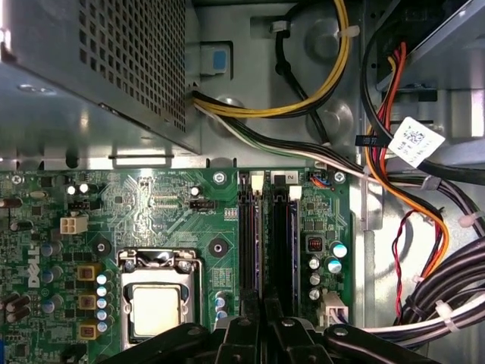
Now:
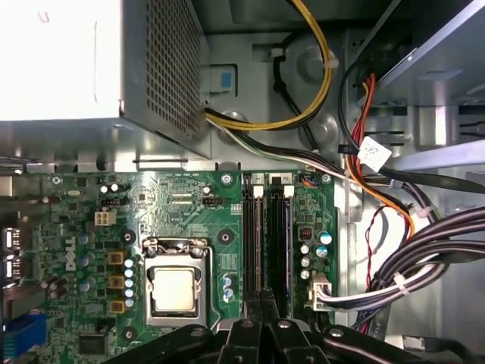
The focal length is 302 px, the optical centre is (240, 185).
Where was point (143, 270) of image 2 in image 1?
[120, 287]
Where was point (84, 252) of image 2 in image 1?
[50, 265]
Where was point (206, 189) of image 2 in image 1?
[194, 191]
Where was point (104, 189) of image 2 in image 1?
[71, 190]
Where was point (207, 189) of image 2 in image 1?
[195, 191]
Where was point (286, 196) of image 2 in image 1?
[291, 198]
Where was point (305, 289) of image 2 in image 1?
[315, 312]
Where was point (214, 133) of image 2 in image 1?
[205, 123]
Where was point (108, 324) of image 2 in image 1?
[77, 352]
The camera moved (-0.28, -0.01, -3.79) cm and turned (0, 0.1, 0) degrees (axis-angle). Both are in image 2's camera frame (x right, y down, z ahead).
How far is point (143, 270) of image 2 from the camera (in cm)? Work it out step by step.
Match in image 1: (120, 287)
Lens distortion: small
Without the rotation = (120, 287) rotated by (0, -0.1, 0) degrees = (119, 287)
Parallax in x = 119 − 143 = -24 px
Pixels from centre = 119 − 240 = -121 px
Depth = (focal length × move right − pixels from centre × move ahead) ÷ parallax = (302 × (-0.28) − (-121) × (-3.79)) ÷ (-24) = (-84.56 − 458.59) ÷ (-24) = -543.15 ÷ (-24) = 22.6 cm
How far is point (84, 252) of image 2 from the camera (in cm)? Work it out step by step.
Match in image 1: (50, 265)
Lens distortion: small
Without the rotation = (50, 265) rotated by (0, -0.1, 0) degrees = (49, 265)
Parallax in x = 49 − 84 = -35 px
Pixels from centre = 49 − 240 = -191 px
Depth = (focal length × move right − pixels from centre × move ahead) ÷ parallax = (302 × (-0.28) − (-191) × (-3.79)) ÷ (-35) = (-84.56 − 723.89) ÷ (-35) = -808.45 ÷ (-35) = 23.1 cm
